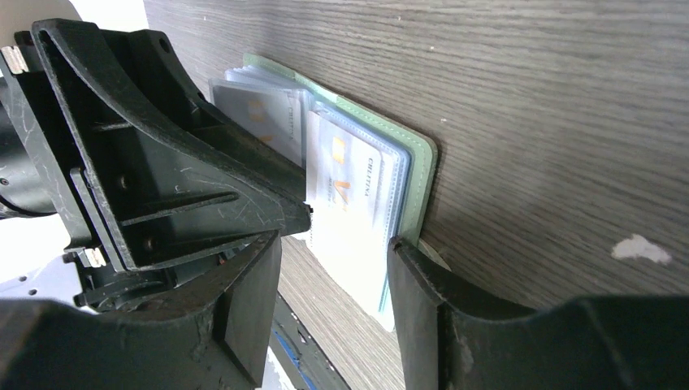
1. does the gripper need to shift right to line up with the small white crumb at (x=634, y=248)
yes
